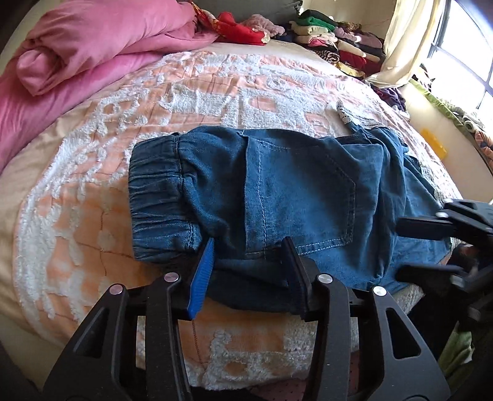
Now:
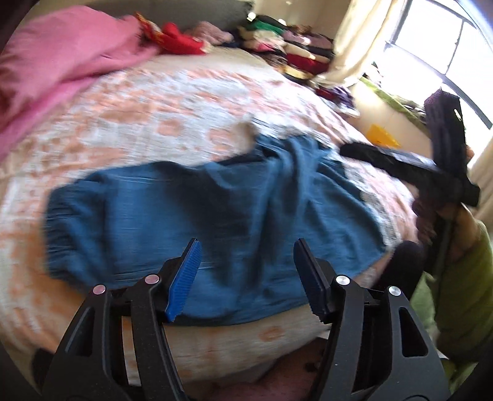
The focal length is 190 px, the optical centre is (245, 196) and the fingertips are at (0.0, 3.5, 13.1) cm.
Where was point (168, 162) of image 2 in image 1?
[288, 131]
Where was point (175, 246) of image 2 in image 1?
[309, 222]
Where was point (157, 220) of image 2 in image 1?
[289, 191]
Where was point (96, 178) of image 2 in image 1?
[214, 132]
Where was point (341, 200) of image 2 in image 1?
[421, 195]
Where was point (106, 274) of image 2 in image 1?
[236, 253]
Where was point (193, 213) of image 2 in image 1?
[321, 187]
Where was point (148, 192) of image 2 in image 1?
[278, 159]
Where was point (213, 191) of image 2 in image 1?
[340, 164]
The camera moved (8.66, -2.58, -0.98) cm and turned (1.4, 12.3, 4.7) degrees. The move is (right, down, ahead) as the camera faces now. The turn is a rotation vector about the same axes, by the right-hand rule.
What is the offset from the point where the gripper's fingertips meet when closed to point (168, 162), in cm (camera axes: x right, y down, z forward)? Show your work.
In image 1: (288, 131)
Lens distortion: too large to triangulate
Depth ≈ 20.2 cm
Right of the camera ≈ -8.8 cm
Down from the camera ≈ -3.9 cm
From the fingertips = (right, down, depth) − fingertips = (-8.8, -3.9, 20.2) − (0.0, 3.5, 13.1) = (-8.8, -7.4, 7.1) cm
Would closing now pinch that exact spot? no
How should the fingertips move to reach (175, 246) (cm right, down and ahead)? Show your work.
In image 1: (309, 222)
Lens distortion: too large to triangulate
Depth ≈ 16.5 cm
Right of the camera ≈ -6.6 cm
Down from the camera ≈ 4.7 cm
From the fingertips = (right, down, depth) − fingertips = (-6.6, 4.7, 16.5) − (0.0, 3.5, 13.1) = (-6.6, 1.2, 3.4) cm
Would closing now pinch that exact spot? no
